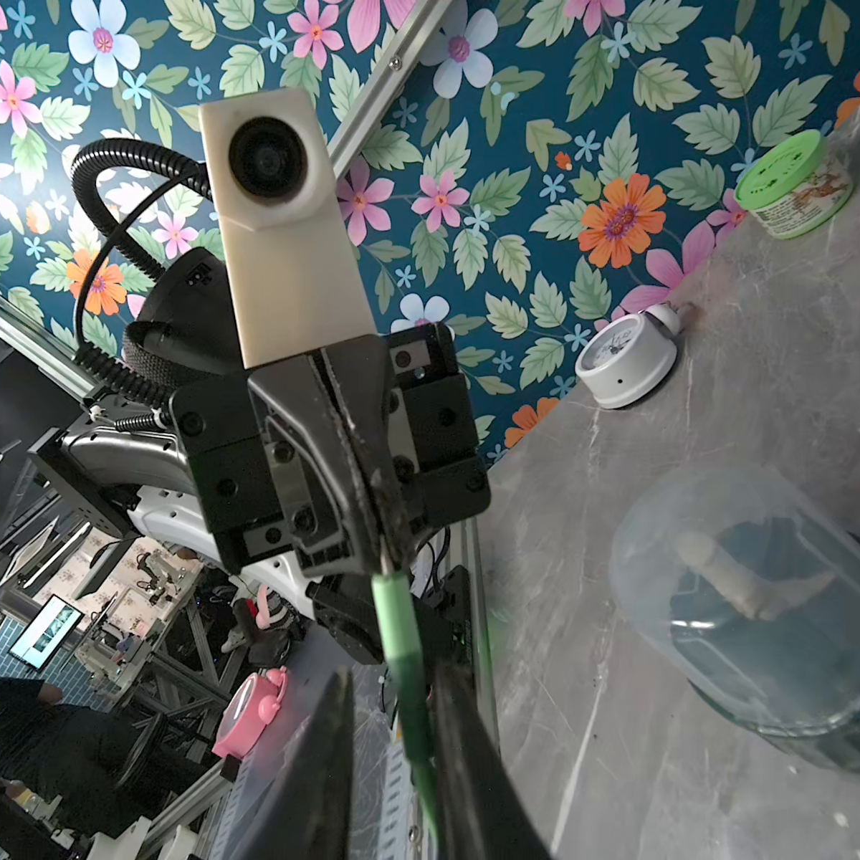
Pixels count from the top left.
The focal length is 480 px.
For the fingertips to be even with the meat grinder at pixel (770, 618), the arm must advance 6.3 centimetres.
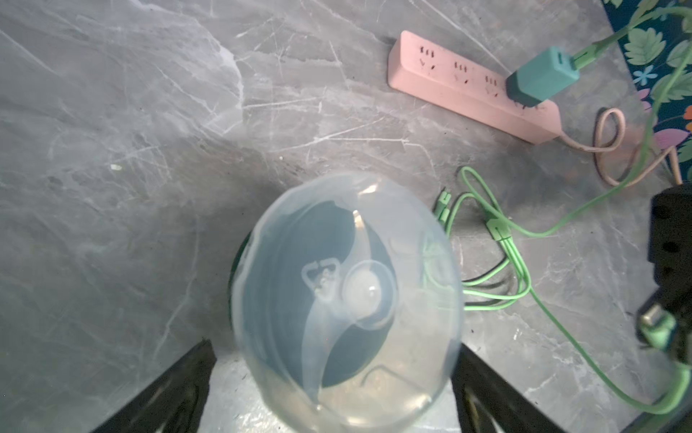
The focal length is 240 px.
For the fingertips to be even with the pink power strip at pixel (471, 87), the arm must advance 22.4 centimetres.
